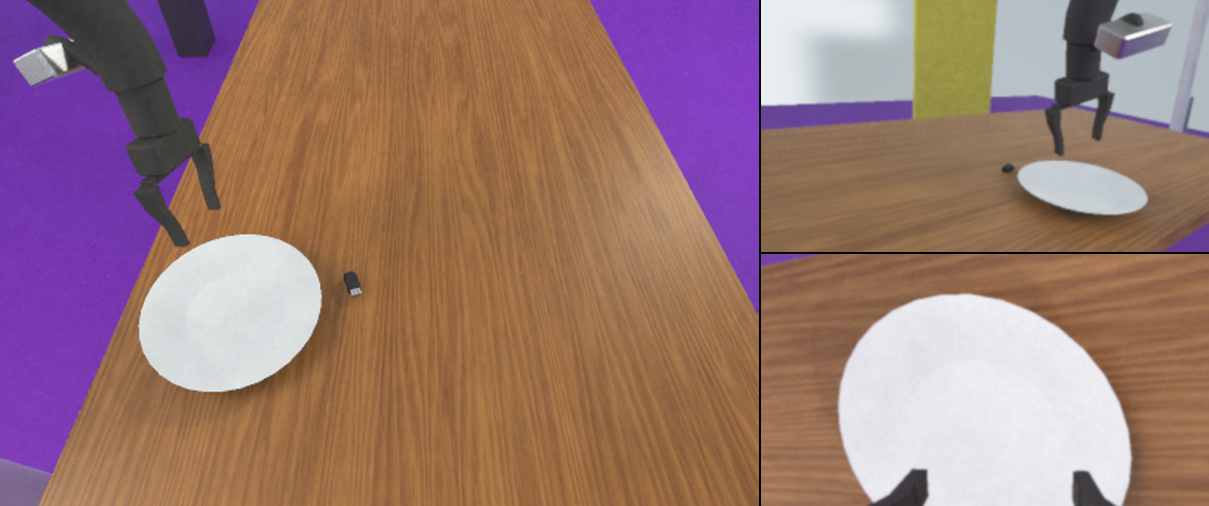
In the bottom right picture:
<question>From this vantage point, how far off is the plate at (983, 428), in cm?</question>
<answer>about 28.0 centimeters</answer>
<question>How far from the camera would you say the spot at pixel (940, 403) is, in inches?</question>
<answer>about 11.2 inches</answer>
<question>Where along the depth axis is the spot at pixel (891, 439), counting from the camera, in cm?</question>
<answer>about 30.6 centimeters</answer>
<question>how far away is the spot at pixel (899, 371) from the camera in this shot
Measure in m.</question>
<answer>about 0.282 meters</answer>
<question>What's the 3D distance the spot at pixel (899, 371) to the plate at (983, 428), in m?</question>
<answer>about 0.071 meters</answer>
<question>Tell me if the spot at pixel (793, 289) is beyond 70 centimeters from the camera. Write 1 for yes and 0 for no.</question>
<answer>0</answer>
